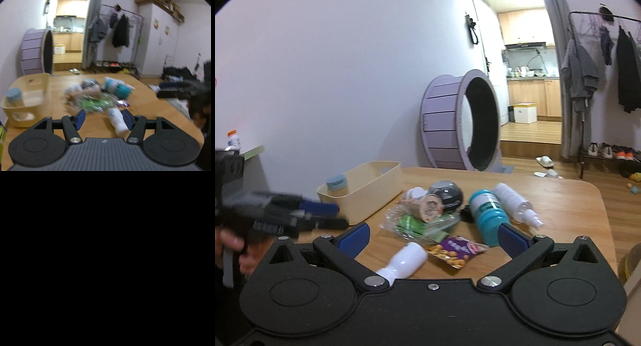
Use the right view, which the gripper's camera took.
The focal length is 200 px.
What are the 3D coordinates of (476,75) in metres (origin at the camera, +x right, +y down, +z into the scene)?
(0.299, -0.707, 1.234)

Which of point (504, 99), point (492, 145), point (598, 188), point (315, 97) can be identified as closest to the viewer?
point (315, 97)

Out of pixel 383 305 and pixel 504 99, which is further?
pixel 504 99

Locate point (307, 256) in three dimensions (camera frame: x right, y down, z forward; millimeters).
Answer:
(-59, 37, 75)

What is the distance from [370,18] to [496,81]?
2248mm

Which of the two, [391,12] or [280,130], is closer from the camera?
[280,130]

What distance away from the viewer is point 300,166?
0.784 meters

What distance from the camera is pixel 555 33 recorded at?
3.993 feet

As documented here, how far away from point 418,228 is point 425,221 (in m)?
0.017

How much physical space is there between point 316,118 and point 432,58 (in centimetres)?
107.8

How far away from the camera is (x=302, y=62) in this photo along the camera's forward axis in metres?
0.685

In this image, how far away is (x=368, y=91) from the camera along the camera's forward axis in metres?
1.031

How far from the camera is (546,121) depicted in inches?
114.25

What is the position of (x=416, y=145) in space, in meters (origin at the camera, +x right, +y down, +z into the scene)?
(-0.121, -0.229, 1.418)

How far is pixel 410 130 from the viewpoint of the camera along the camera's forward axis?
4.462 ft

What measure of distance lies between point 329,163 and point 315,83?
41.3 cm

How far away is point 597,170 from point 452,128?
4.776 feet

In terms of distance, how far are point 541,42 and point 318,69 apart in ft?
11.697

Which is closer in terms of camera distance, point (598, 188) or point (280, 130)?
point (280, 130)

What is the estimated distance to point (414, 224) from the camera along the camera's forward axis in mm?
312

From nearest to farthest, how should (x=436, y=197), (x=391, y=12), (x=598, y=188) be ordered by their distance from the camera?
(x=436, y=197)
(x=391, y=12)
(x=598, y=188)

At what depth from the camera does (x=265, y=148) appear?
0.631 meters

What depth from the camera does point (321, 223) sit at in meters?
0.231
